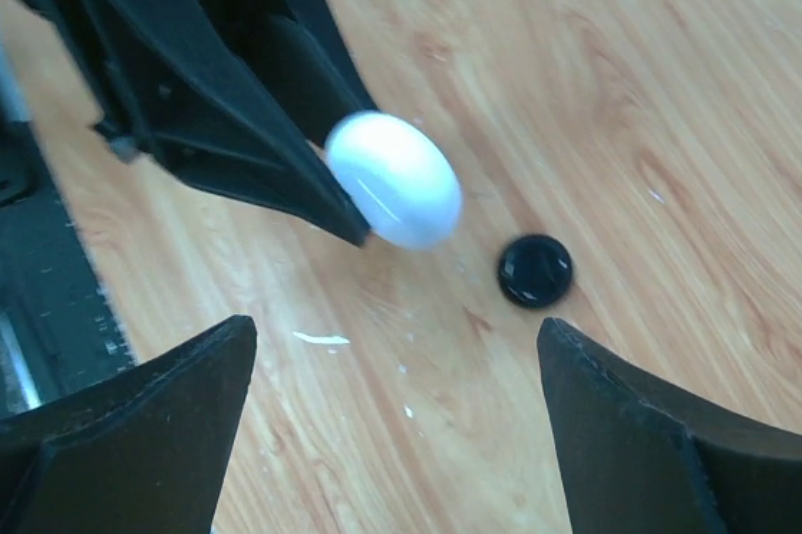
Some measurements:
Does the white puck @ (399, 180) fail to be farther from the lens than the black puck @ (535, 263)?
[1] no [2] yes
2
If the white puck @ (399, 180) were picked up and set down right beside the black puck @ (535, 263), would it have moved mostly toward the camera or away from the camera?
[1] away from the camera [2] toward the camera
1
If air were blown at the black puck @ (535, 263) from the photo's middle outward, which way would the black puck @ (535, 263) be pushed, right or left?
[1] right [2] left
1
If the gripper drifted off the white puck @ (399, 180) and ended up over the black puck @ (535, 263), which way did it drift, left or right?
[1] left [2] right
2
